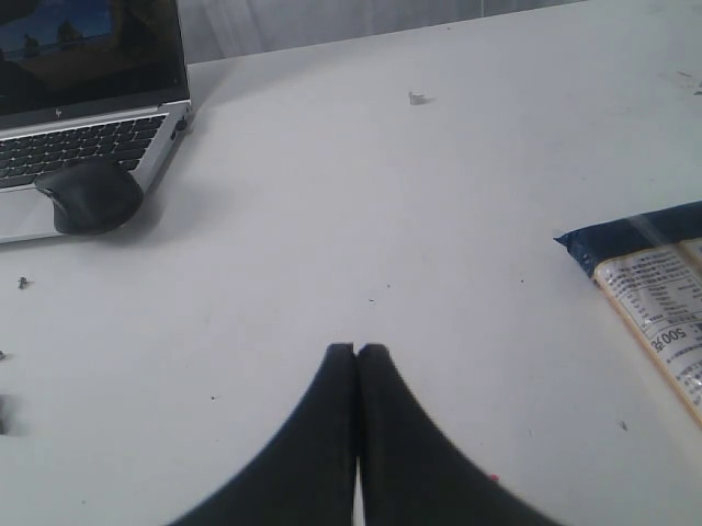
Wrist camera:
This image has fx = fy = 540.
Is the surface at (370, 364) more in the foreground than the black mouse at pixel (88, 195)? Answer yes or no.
yes
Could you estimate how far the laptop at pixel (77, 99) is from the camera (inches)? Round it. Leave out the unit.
23
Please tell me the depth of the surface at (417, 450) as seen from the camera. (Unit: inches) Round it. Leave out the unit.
3
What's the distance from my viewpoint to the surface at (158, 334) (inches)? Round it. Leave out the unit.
13
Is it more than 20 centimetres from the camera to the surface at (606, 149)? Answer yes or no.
yes
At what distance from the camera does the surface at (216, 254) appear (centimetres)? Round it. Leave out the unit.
39
